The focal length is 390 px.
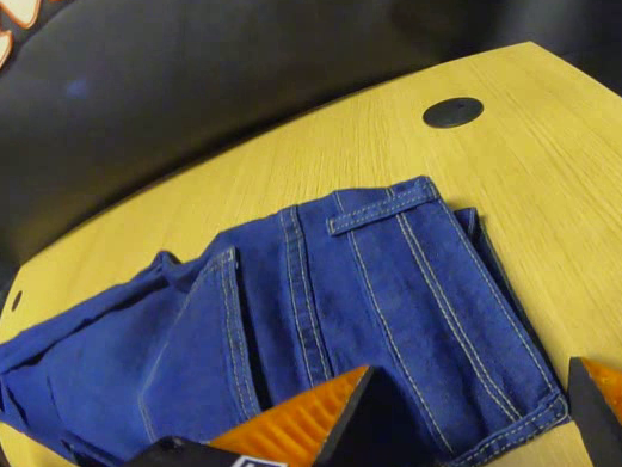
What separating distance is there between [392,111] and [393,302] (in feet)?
0.894

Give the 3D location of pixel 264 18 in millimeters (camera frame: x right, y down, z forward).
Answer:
(-78, -261, 370)

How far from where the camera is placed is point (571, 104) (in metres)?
0.249

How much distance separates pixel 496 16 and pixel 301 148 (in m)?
0.301

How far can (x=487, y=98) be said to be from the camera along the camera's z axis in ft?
1.017

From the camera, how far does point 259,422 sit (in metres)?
0.112

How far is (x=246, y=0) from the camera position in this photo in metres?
0.353

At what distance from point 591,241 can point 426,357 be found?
0.116m

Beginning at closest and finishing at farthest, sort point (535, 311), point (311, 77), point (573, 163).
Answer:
point (535, 311) → point (573, 163) → point (311, 77)

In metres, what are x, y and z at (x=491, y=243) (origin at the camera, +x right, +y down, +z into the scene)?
(0.099, 0.007, 0.195)

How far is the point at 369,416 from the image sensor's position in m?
0.126

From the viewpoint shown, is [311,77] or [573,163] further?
[311,77]

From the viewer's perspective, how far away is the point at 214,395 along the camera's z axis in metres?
0.167

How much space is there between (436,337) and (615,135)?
217 millimetres

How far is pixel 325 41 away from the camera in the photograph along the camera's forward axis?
0.392m

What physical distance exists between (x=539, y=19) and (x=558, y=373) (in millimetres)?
477

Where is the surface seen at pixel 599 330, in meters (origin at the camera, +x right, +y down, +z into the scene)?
(0.122, 0.053, 0.129)

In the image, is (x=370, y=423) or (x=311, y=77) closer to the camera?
(x=370, y=423)

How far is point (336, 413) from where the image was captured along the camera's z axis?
0.115m

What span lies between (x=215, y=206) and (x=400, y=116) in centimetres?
21.2

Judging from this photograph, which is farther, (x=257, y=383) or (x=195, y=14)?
(x=195, y=14)

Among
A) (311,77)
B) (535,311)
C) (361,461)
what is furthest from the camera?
(311,77)

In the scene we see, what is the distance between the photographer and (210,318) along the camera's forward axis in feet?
0.648
